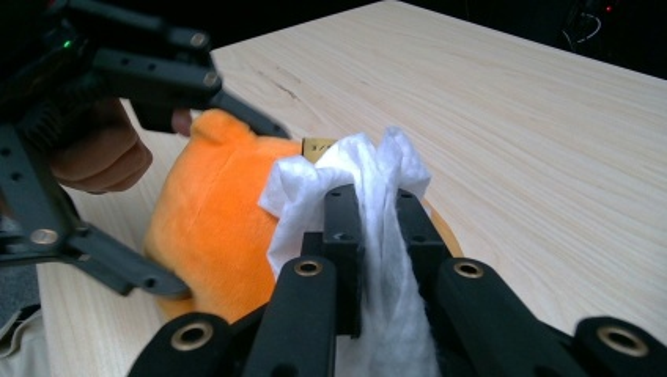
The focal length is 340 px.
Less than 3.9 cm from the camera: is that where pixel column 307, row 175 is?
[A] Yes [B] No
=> [B] No
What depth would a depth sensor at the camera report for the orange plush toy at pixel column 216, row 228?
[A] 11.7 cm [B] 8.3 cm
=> [A] 11.7 cm
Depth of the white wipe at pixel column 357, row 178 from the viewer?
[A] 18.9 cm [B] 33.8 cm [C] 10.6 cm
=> [C] 10.6 cm
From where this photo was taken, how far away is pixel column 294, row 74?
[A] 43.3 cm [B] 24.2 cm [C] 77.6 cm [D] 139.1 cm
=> [A] 43.3 cm
